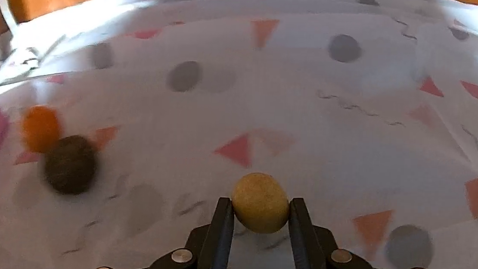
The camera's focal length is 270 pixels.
To set a block down between the yellow round fruit at [260, 200] and the dark round fruit at [71, 165] in the image, which side of the dark round fruit at [71, 165] should it go on, left or right?
right
From the camera's view, a person staring at the yellow round fruit at [260, 200] hears 'look at the dark round fruit at [71, 165]'. Which way do they turn, right or left?
left
Which of the large orange at [40, 122] or the dark round fruit at [71, 165] survives longer if the picture is cropped downward from its top?
the dark round fruit
